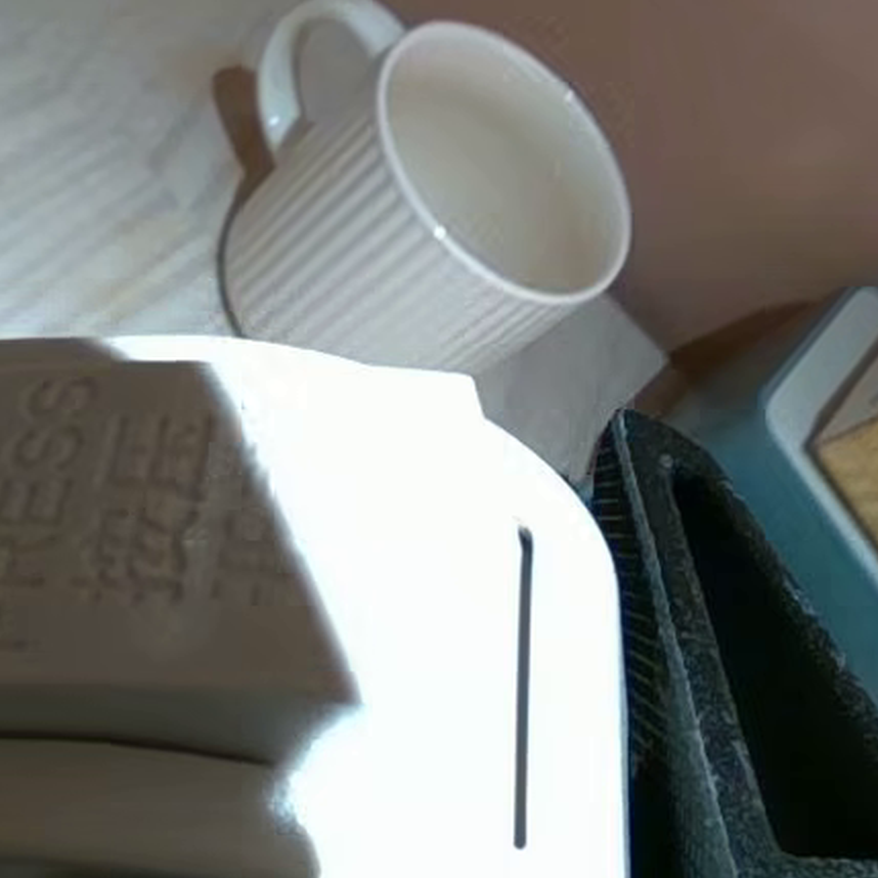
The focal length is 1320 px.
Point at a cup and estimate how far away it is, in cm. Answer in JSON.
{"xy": [430, 228], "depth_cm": 35.2}
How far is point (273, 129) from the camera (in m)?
0.422
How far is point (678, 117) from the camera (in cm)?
48.4
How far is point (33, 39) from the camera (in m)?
0.414
